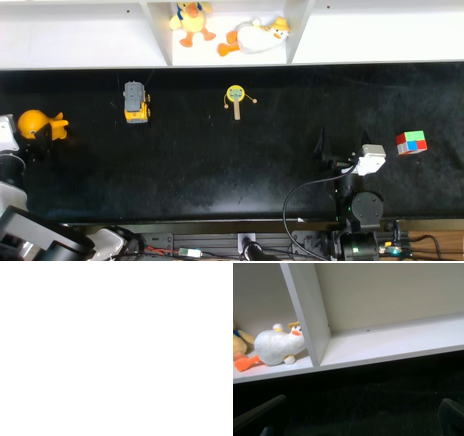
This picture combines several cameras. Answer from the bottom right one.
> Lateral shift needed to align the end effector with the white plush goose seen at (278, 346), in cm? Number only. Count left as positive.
18.6
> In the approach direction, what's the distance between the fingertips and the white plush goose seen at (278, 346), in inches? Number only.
8.8
